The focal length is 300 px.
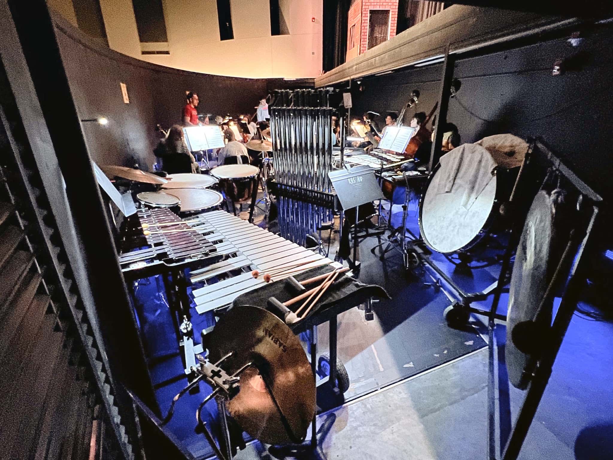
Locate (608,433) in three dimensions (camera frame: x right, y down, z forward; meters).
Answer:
(2.26, 1.52, 2.22)

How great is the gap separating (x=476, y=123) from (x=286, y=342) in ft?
19.4

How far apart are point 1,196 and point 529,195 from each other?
16.7 feet

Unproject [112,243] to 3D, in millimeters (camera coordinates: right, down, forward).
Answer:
(-1013, 71, 1549)

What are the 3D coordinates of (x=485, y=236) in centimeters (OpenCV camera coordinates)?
(170, 6, 282)

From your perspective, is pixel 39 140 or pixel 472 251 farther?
pixel 472 251

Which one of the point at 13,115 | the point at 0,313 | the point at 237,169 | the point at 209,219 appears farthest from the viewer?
the point at 237,169

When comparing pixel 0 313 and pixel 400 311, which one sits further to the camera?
pixel 400 311

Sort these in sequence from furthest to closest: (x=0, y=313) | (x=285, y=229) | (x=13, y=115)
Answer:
(x=285, y=229) → (x=13, y=115) → (x=0, y=313)

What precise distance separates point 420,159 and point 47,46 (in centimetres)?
484

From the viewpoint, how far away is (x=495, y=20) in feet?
7.89

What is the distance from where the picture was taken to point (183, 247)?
2.32 metres

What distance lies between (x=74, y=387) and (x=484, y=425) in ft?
8.91

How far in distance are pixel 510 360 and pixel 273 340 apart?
5.59ft

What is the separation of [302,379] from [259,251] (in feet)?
4.37

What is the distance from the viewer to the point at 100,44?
14.4 feet

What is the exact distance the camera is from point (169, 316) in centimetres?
360

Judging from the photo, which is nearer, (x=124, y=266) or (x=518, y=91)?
(x=124, y=266)

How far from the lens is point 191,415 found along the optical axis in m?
2.41

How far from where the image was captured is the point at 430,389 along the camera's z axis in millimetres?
2588

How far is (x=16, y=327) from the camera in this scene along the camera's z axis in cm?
99

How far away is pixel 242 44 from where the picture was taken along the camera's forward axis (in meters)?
12.8

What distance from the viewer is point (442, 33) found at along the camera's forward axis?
10.6 feet
